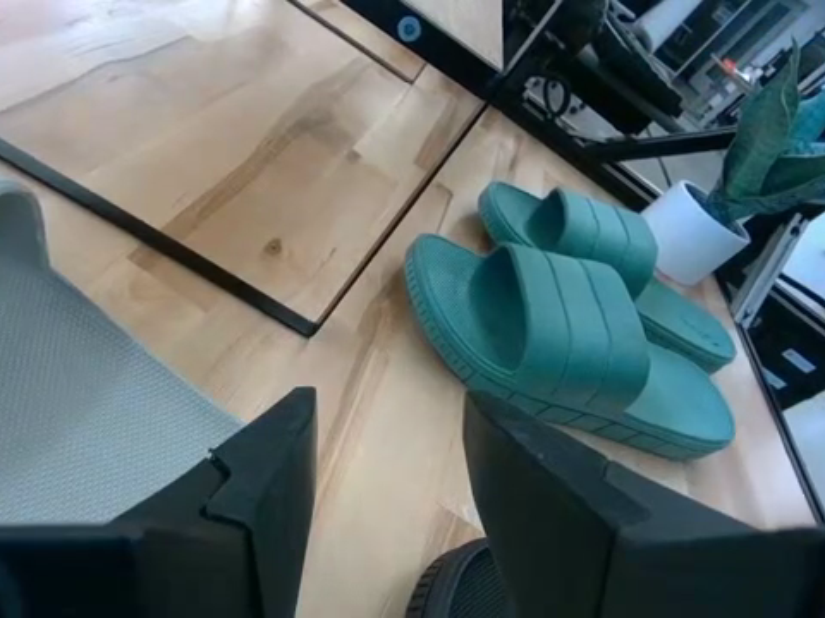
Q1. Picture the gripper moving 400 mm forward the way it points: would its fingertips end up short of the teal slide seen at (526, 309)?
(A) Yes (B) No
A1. B

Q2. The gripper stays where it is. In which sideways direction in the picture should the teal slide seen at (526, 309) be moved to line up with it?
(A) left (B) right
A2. A

